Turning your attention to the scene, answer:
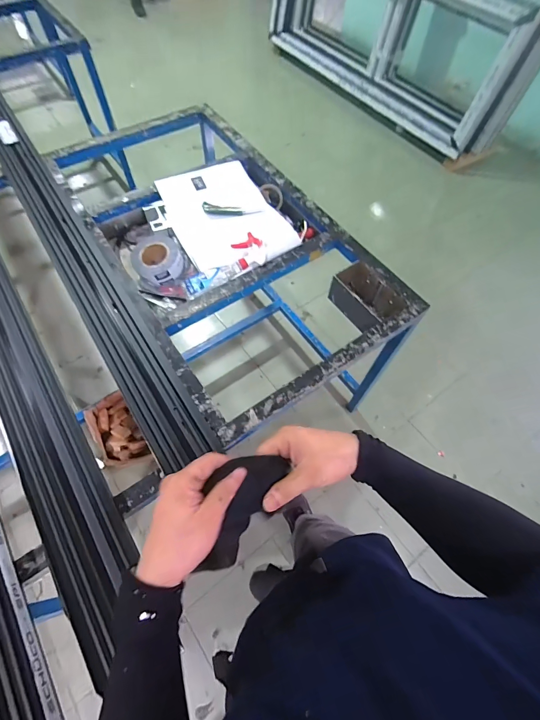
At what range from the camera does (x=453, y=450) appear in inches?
65.94

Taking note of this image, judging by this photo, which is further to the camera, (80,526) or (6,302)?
(6,302)

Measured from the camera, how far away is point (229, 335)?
1.662 meters

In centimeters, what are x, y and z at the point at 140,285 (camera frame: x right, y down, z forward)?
(-37.7, -21.5, 99.3)

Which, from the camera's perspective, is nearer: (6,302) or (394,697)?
(394,697)

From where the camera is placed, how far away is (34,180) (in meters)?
1.079

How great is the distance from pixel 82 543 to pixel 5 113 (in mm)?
1538

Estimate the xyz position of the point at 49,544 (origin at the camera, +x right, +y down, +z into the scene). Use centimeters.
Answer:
(-38.5, 32.3, 59.8)

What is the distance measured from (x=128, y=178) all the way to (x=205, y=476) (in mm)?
2536

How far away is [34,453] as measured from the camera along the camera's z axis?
67.8 cm

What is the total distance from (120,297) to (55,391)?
0.282 meters

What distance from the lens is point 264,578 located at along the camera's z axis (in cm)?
131.9

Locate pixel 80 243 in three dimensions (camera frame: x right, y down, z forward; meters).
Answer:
(-0.531, -0.325, 0.955)

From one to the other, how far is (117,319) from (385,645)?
0.818 metres

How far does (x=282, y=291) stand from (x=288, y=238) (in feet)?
3.492

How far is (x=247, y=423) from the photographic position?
0.746 meters

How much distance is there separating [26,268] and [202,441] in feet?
6.387

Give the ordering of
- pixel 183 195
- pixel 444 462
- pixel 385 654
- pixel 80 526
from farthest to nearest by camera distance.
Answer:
pixel 444 462, pixel 183 195, pixel 80 526, pixel 385 654

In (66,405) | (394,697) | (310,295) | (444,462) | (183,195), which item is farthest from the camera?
(310,295)

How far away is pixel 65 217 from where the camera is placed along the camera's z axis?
1.002 m

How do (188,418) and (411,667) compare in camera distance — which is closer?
(411,667)

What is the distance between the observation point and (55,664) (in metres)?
0.893

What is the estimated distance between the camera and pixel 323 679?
0.251 meters
